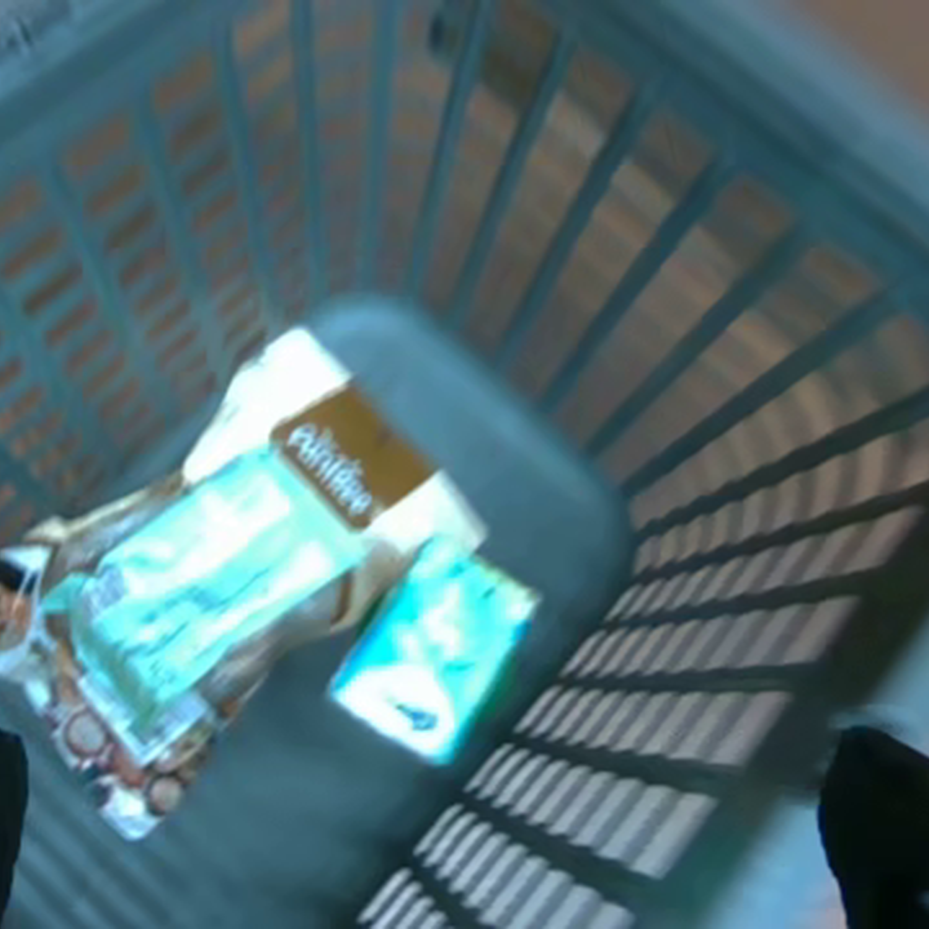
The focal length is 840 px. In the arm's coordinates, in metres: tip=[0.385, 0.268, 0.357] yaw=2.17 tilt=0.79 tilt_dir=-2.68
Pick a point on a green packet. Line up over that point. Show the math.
Green packet: at (427, 659)
Where the gripper would land: (317, 752)
Offset right in the picture ≈ 0.037 m
Offset up in the picture ≈ 0.035 m
Picture right, in the arm's axes = (cos(yaw), sin(yaw)) = (cos(2.17), sin(2.17)) = (-0.564, 0.826)
Picture up, in the arm's axes = (-sin(yaw), cos(yaw)) = (-0.826, -0.564)
Move = offset right × picture right + offset up × picture up = 0.037 × (-0.564, 0.826) + 0.035 × (-0.826, -0.564) = (-0.050, 0.011) m
New position = tip + move = (0.385, 0.268) + (-0.050, 0.011) = (0.335, 0.279) m
Distance to move = √((-0.050)² + 0.011²) = 0.051 m
Lined up before moving (within 0.02 m)? 0.051 ≥ 0.02, so no
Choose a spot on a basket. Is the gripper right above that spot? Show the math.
Basket: at (708, 313)
Where the gripper would land: (317, 752)
Offset right in the picture ≈ 0.139 m
Offset up in the picture ≈ 0.165 m
Picture right, in the arm's axes = (cos(yaw), sin(yaw)) = (cos(2.17), sin(2.17)) = (-0.564, 0.826)
Picture up, in the arm's axes = (-sin(yaw), cos(yaw)) = (-0.826, -0.564)
Move = offset right × picture right + offset up × picture up = 0.139 × (-0.564, 0.826) + 0.165 × (-0.826, -0.564) = (-0.215, 0.022) m
New position = tip + move = (0.385, 0.268) + (-0.215, 0.022) = (0.170, 0.290) m
Distance to move = √((-0.215)² + 0.022²) = 0.216 m
Lined up (within 0.02 m)? 0.216 ≥ 0.02, so no
